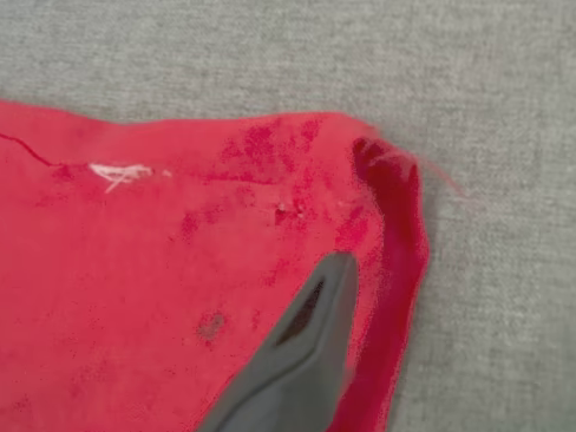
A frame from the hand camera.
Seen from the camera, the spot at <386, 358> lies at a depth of 12 cm.
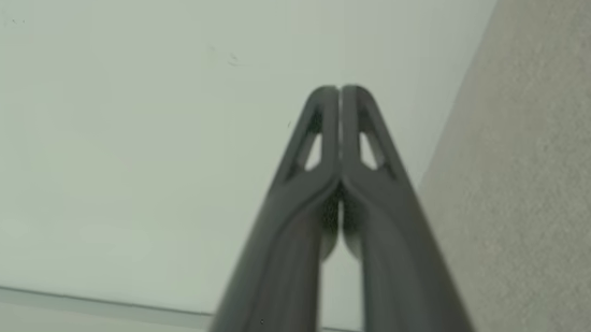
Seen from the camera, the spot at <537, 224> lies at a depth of 29 cm.
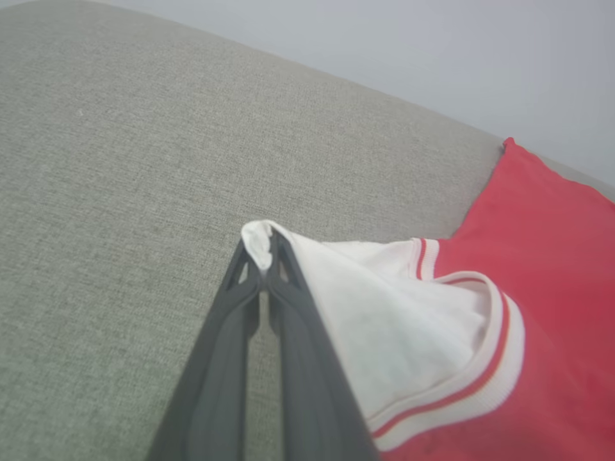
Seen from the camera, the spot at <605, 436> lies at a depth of 16 cm.
